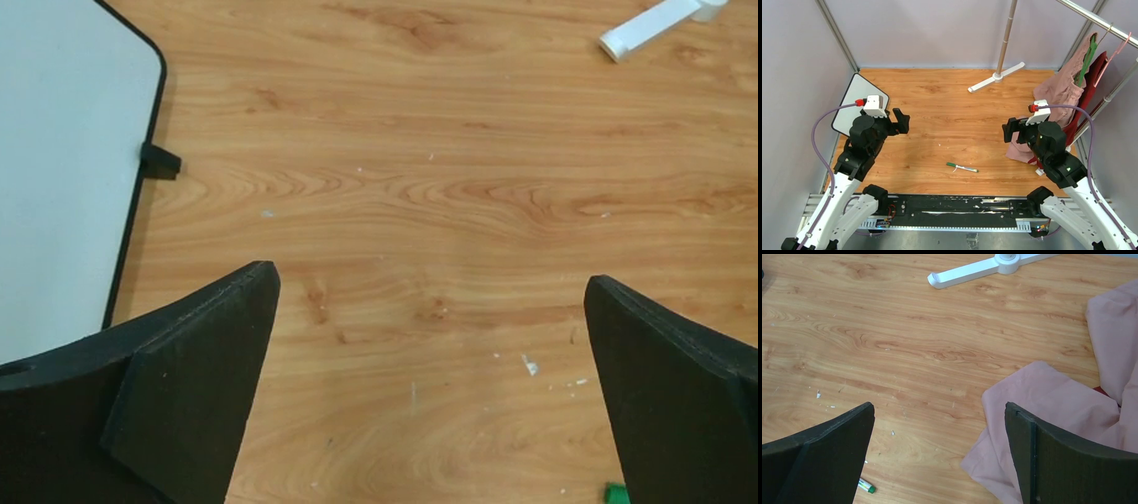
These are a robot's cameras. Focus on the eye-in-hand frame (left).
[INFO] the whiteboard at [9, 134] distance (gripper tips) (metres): 0.275
